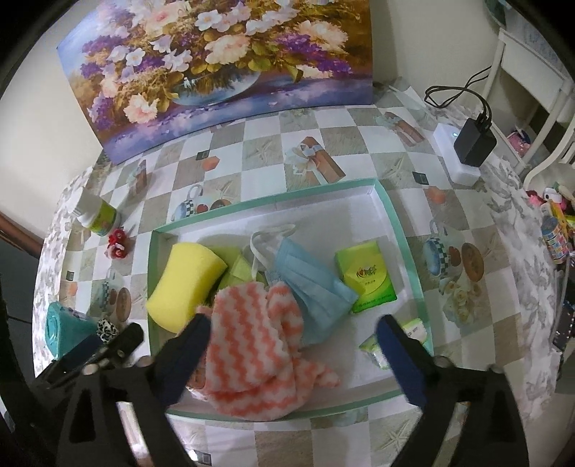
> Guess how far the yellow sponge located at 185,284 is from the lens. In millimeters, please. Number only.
203
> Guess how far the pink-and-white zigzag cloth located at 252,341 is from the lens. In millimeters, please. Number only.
174
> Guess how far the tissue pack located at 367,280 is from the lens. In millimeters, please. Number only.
199
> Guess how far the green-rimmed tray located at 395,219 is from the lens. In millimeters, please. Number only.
216
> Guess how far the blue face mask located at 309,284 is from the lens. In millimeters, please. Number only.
194
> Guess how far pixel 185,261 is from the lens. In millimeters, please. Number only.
215
